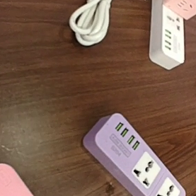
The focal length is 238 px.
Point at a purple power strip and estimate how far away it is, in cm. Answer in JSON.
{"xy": [135, 163], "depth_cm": 27.5}
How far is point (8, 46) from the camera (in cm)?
25.6
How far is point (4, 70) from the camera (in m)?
0.250
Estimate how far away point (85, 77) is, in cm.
29.7
